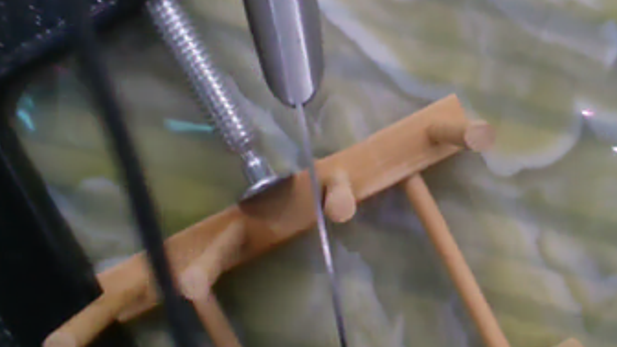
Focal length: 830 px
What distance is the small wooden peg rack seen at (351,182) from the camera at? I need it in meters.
0.329 m

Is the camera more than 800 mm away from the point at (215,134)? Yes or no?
no

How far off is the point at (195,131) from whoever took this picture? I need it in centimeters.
34.8 cm

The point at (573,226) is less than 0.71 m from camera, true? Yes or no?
yes

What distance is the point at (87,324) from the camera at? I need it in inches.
12.7 in

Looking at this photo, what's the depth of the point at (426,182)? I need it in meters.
0.345 m

